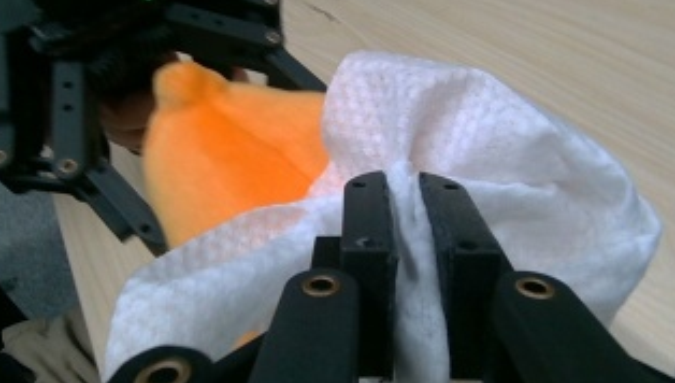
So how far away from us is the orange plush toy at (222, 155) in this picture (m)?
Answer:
It's about 0.14 m away.
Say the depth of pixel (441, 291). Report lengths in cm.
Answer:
Pixel (441, 291) sits about 8 cm away.
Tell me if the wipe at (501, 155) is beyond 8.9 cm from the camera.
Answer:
Yes.
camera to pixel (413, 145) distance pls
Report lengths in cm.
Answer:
Roughly 13 cm from the viewpoint.
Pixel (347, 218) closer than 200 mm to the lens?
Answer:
Yes.
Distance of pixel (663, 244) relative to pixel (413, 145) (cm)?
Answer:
Around 16 cm, point to point.
